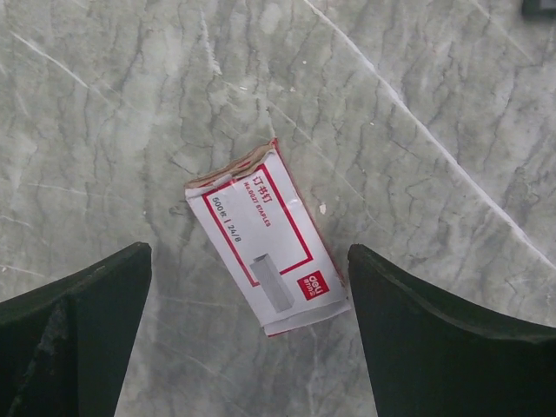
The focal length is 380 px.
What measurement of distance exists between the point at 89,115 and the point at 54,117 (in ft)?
0.045

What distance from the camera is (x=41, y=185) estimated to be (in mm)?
149

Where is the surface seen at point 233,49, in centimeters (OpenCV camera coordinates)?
(-1.6, -5.8, 13.5)

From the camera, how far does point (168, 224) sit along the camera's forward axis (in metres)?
0.155

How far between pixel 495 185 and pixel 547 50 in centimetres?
5.1

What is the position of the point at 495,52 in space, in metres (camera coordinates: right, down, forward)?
(0.078, -0.056, 0.138)

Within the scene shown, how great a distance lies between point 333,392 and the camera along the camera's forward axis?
18.3 cm

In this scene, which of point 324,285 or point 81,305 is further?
point 324,285

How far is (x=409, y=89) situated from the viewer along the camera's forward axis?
0.141 metres

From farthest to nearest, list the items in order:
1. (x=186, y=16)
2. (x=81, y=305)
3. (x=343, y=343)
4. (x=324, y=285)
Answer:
(x=343, y=343) > (x=324, y=285) > (x=186, y=16) > (x=81, y=305)

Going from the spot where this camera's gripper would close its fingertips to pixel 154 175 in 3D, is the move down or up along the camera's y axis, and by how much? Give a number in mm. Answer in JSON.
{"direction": "up", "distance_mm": 31}

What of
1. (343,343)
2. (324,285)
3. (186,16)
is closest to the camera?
(186,16)

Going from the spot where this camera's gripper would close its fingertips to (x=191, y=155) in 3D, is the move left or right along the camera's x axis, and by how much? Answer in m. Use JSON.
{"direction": "left", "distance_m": 0.022}

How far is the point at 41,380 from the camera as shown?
0.250 ft

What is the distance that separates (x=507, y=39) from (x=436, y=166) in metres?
0.050

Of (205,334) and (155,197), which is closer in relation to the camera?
(155,197)

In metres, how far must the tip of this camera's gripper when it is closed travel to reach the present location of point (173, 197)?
0.038

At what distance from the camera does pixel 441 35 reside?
0.445 feet

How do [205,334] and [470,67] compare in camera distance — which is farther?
[205,334]

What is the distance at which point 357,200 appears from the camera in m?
0.154

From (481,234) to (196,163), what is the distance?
0.396 ft

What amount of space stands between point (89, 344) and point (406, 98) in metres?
0.132

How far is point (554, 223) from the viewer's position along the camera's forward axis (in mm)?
159

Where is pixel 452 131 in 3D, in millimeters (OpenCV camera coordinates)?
(66, -29, 146)

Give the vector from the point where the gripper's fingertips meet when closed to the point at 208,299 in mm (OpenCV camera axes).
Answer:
(-19, 22, 18)

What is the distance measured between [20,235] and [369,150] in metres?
0.150

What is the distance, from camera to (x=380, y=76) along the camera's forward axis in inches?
5.49
